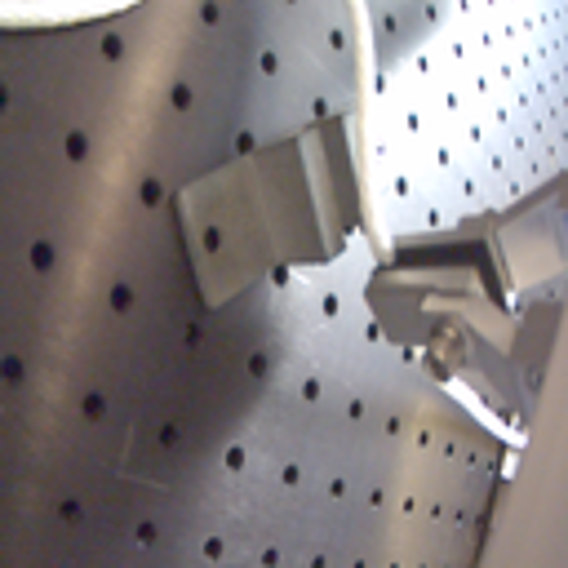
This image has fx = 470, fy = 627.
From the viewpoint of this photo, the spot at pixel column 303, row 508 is 17 cm away.
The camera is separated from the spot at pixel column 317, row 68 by 17 cm.
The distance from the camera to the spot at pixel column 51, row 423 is 11 cm.
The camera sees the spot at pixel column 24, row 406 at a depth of 11 cm.
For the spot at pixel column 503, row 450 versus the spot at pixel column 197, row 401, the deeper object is the spot at pixel column 503, row 450.
